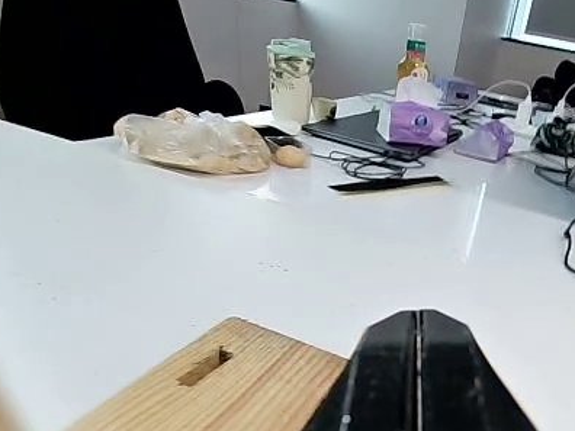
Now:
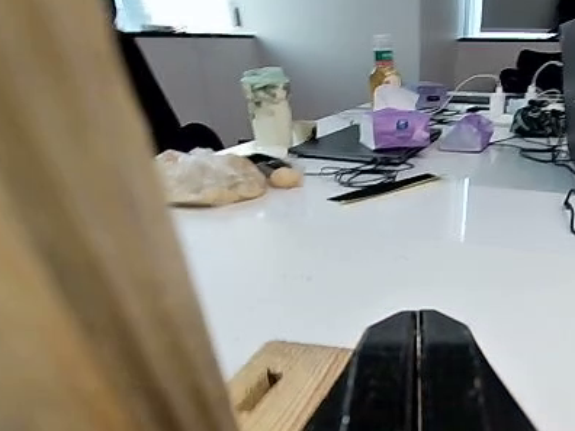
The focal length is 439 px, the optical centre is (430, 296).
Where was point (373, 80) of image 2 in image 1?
[401, 69]
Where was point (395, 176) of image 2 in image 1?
[403, 173]
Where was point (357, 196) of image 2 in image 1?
[360, 189]
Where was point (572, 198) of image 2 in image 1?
[574, 228]
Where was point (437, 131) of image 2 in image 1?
[457, 132]
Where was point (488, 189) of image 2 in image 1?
[495, 203]
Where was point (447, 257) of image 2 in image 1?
[433, 271]
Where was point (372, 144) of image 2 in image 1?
[387, 135]
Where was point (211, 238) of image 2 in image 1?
[200, 208]
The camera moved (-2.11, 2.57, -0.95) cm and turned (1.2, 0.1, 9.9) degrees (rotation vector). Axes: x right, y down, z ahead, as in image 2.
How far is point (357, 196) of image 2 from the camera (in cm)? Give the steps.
In image 1: (360, 189)
Lens distortion: small
Corrected for the turn = (360, 189) rotated by (-1.2, -0.1, -9.9) degrees = (343, 212)
Disparity in y = 212 − 196 = 16 px
Pixels from centre = 212 − 296 = -84 px
Depth = (focal length × move down − pixels from centre × move ahead) / disparity = (439 × 2.57 − (-84) × (-0.95)) / 16 = (1128.23 − 79.8) / 16 = 1048.43 / 16 = 65.5 cm
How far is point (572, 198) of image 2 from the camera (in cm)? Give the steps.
In image 1: (574, 228)
Lens distortion: small
Corrected for the turn = (574, 228) rotated by (-1.2, -0.1, -9.9) degrees = (560, 214)
Disparity in y = 214 − 198 = 16 px
Pixels from centre = 214 − 296 = -82 px
Depth = (focal length × move down − pixels from centre × move ahead) / disparity = (439 × 2.57 − (-82) × (-0.95)) / 16 = (1128.23 − 77.9) / 16 = 1050.33 / 16 = 65.6 cm
